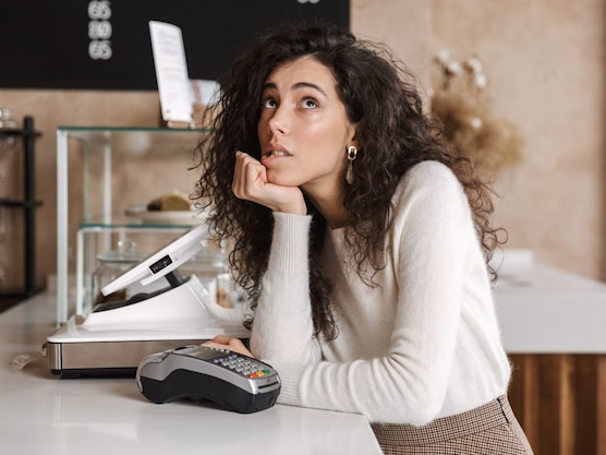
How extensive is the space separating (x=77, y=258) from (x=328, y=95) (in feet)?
3.06

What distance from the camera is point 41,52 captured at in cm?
267

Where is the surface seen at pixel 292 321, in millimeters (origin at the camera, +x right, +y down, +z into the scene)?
(-15, 134, 1319)

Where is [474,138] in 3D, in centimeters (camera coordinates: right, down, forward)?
(71, -37, 383)

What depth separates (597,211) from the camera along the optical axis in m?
4.13

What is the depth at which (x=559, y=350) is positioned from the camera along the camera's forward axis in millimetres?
2532

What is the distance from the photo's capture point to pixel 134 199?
269cm

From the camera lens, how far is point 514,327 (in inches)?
99.8

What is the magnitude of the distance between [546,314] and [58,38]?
1.59 meters

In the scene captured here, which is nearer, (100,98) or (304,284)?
(304,284)

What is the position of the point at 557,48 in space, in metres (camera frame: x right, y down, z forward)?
(1.12, -0.79, 4.06)

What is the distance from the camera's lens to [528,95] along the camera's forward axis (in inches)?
160

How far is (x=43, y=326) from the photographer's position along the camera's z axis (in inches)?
79.7

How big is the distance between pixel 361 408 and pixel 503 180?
3062 millimetres

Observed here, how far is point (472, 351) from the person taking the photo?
1290mm

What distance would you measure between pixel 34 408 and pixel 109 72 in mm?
1617

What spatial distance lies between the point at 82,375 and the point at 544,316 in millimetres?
1493

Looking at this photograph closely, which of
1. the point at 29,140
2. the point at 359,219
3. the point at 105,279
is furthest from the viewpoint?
the point at 29,140

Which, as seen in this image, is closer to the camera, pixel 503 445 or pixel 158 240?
pixel 503 445

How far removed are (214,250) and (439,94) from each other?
2.11m

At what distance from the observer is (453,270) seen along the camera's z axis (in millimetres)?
1197

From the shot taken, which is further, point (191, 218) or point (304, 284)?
point (191, 218)

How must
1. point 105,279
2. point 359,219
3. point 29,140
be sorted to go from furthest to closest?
point 29,140, point 105,279, point 359,219
